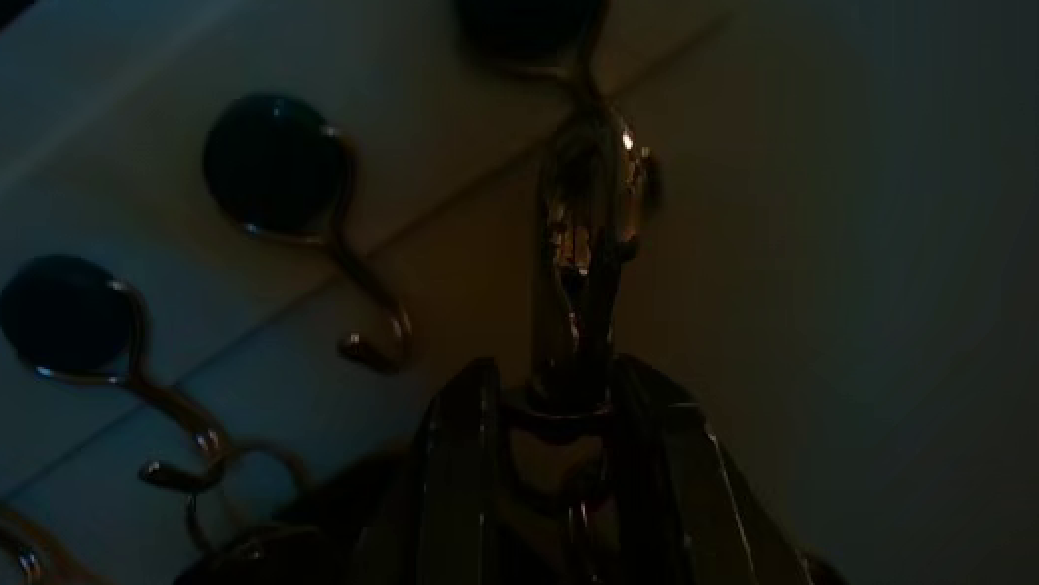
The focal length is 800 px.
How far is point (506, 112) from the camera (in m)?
0.113
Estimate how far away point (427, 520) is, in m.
0.078
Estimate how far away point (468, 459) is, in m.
0.085
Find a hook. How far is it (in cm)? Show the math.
Location: (280, 169)
Endpoints: (228, 107), (412, 328)
Size in pixels = √((412 - 228)² + (328 - 107)²) = 288 px
Actual size ≈ 4.3 cm
Distance = focal length · actual size / size in pixels = 800 · 4.3 / 288 = 11.9 cm
